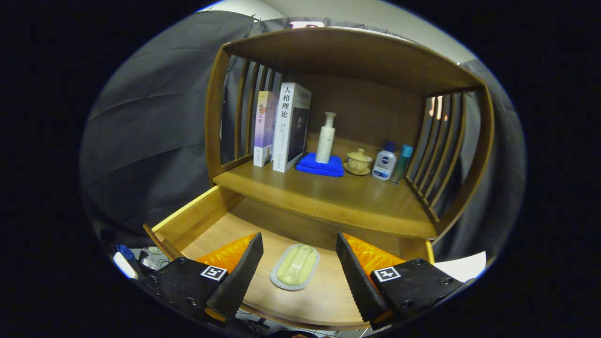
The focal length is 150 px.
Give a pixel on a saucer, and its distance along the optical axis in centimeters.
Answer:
(363, 173), 43.4 centimeters

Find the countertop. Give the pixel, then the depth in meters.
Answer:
[338,199], 0.313 meters

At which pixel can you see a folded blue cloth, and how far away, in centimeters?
(320, 165), 41.9 centimeters

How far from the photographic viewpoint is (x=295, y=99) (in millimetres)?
327

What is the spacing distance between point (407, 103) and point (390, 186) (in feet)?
1.10

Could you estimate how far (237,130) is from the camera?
0.36m

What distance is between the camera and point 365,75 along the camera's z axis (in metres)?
0.36

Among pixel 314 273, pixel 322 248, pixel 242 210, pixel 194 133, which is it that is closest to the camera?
pixel 314 273

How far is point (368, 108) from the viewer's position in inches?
17.39

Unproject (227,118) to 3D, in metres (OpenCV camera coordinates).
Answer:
(-0.448, -0.379, 0.759)

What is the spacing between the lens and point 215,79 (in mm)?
220

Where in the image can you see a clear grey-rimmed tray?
(295, 266)

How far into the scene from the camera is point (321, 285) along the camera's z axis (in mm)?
210

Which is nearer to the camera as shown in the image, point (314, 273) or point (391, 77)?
point (314, 273)

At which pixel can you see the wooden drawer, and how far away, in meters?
[197,221], 0.255 meters

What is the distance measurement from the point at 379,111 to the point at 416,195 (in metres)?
0.33

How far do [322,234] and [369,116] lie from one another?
0.44m

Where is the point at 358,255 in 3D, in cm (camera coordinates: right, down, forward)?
(4.1, 7.0, 9.7)

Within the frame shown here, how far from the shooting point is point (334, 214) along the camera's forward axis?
0.868 feet

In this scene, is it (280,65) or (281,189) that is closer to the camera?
(281,189)

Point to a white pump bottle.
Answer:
(326, 138)

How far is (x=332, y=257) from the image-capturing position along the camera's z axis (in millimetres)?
277

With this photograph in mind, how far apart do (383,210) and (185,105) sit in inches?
38.90
